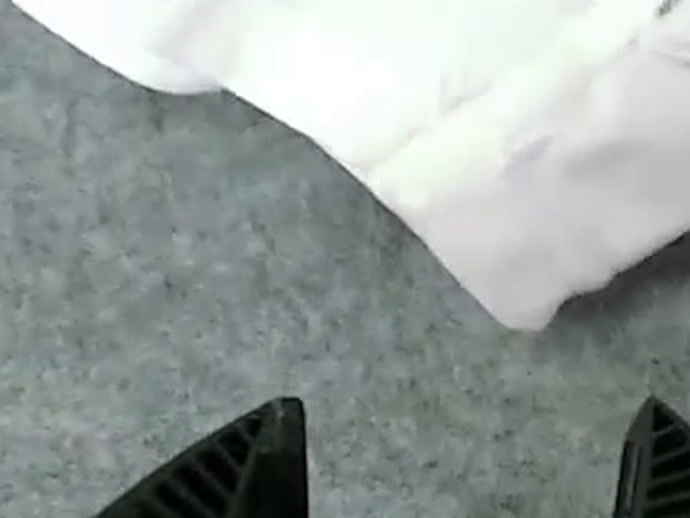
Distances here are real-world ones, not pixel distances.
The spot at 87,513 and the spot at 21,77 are nine centimetres apart.
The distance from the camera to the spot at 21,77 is eighteen centimetres.
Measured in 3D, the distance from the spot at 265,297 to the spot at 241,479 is seven centimetres.
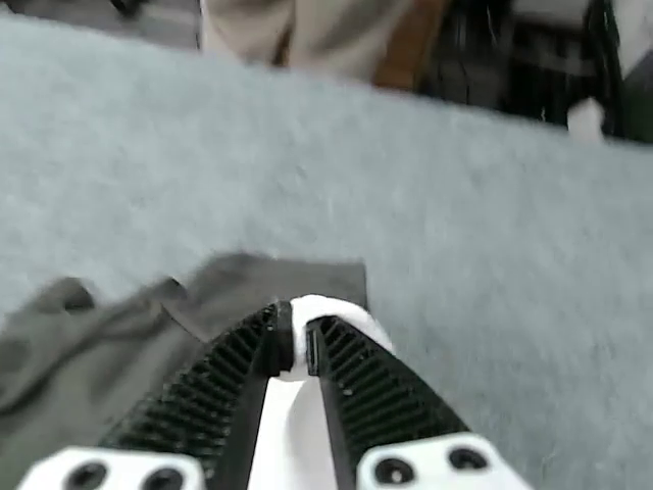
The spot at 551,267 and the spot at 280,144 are twenty-one centimetres apart.
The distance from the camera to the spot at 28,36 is forty-three centimetres.
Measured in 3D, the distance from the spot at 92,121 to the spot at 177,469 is thirty-seven centimetres.
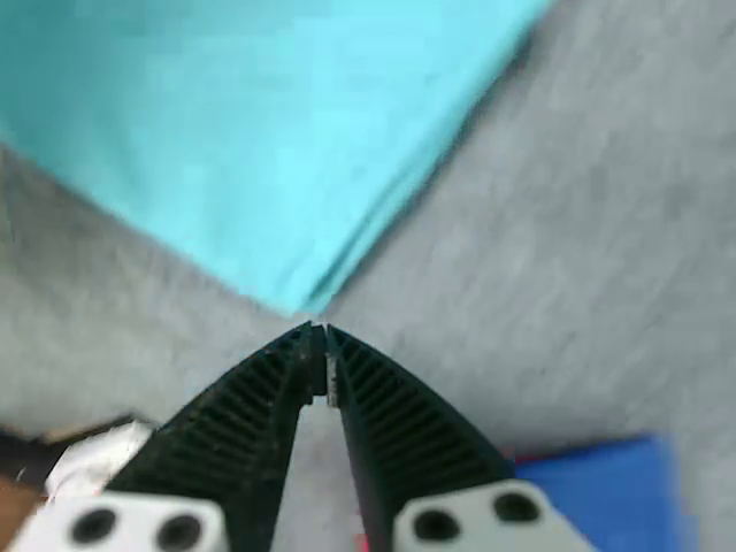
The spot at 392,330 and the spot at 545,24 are fourteen centimetres apart.
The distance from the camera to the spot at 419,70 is nineteen centimetres.
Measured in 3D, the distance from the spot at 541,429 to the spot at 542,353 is five centimetres.
